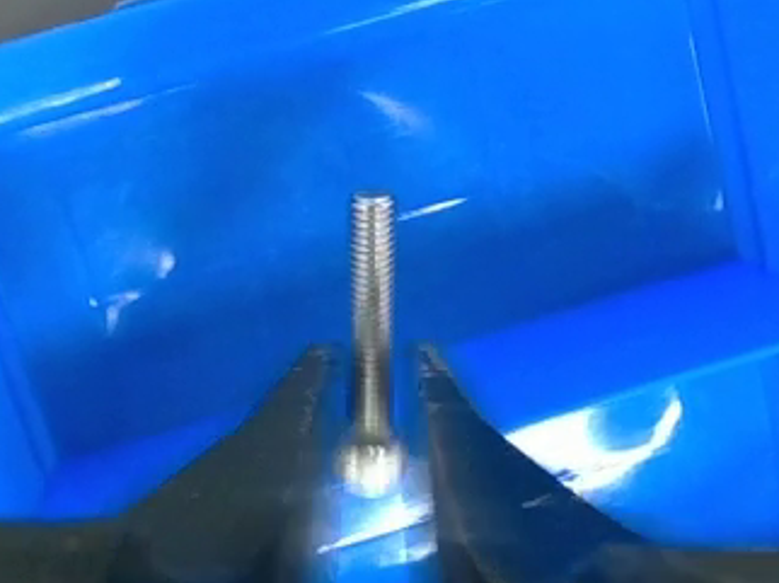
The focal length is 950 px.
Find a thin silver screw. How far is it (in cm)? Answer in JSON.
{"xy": [368, 460], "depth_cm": 14.1}
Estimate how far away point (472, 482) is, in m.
0.09
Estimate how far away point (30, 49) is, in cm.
14.0
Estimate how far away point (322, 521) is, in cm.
10.7
